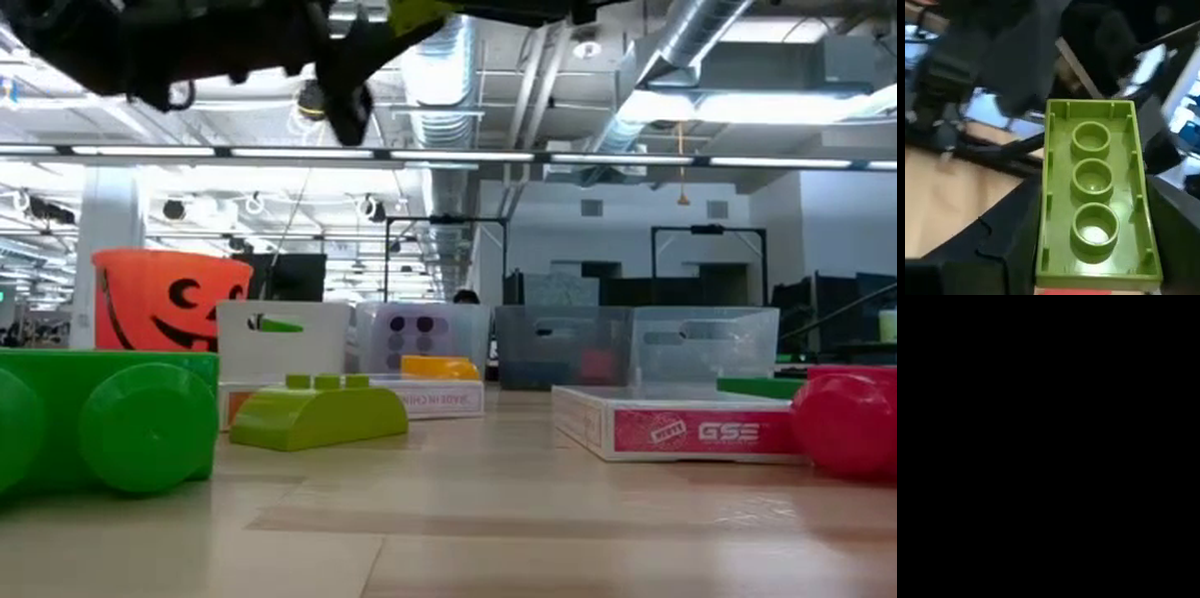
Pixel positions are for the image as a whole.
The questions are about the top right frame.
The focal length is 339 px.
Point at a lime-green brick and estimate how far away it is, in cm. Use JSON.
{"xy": [1095, 194], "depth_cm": 9.9}
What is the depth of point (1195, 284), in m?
0.069
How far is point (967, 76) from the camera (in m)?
0.519
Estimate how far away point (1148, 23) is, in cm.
17.3
